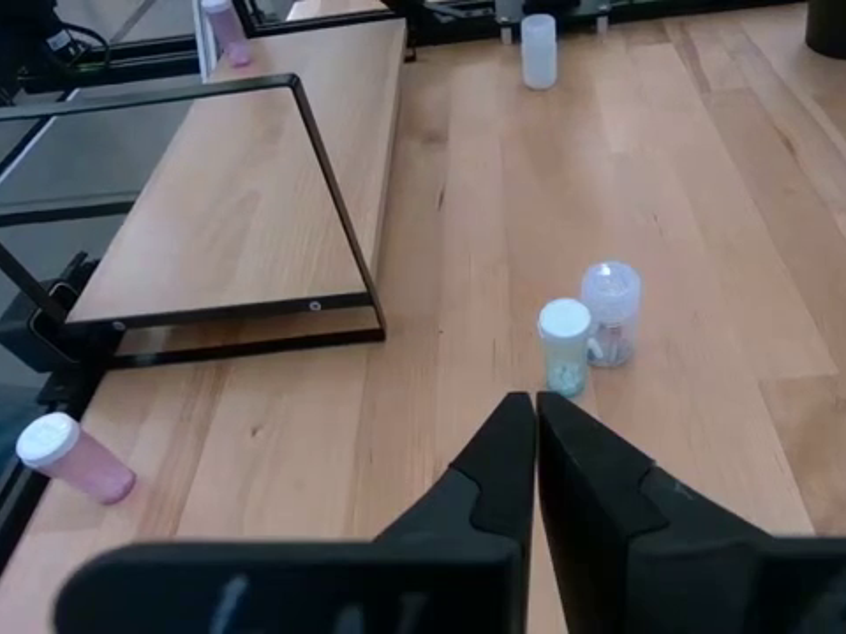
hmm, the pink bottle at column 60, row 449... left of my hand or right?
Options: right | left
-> left
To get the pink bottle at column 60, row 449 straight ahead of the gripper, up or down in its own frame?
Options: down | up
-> down
